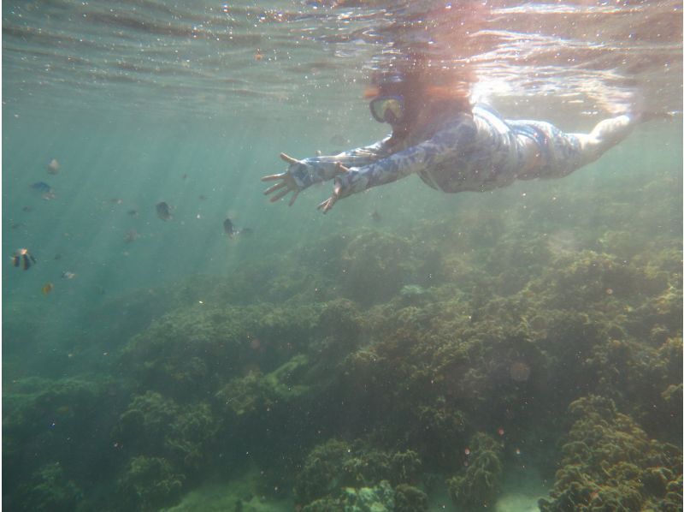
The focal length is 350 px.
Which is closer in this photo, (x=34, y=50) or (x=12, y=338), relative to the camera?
(x=34, y=50)

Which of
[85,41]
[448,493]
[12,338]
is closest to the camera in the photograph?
[448,493]

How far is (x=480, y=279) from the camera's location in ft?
40.9

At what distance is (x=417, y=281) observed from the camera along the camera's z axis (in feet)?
47.3

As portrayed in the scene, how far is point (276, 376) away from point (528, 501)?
6.63 metres

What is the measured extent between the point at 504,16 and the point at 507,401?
9496mm

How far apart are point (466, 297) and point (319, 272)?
8.54 metres

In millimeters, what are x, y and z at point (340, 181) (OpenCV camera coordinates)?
(-15, -866, 4121)

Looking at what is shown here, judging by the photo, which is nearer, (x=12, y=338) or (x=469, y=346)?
(x=469, y=346)

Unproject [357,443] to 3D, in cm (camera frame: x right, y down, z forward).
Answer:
(31, 362, 681)

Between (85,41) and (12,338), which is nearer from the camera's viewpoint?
(85,41)

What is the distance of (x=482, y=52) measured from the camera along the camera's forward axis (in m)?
11.9

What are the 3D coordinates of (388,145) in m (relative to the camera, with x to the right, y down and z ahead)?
(0.84, -1.99, 6.31)

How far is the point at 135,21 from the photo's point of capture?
12227 mm

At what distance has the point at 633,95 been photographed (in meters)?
19.4

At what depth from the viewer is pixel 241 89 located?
75.6ft

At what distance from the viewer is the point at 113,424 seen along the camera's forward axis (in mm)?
10422

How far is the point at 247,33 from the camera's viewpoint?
42.2 ft

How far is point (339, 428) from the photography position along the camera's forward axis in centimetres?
751

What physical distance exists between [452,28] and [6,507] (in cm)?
1646

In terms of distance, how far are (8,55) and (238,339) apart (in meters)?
18.1

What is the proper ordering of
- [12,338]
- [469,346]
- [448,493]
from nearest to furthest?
1. [448,493]
2. [469,346]
3. [12,338]

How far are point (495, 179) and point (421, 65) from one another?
8141mm
